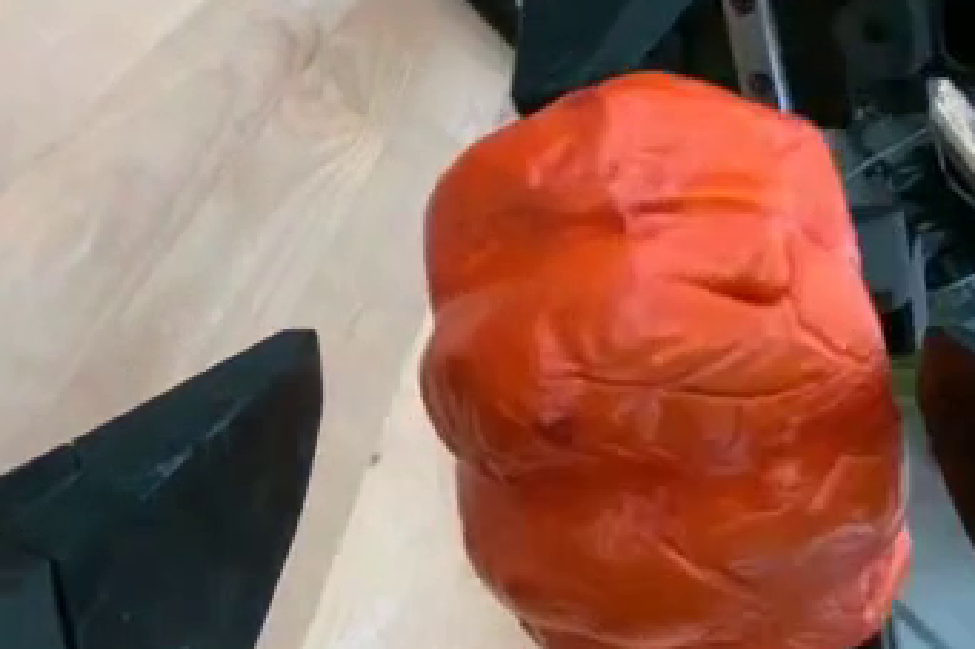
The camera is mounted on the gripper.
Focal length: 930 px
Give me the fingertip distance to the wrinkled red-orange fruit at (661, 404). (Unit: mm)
approx 14 mm
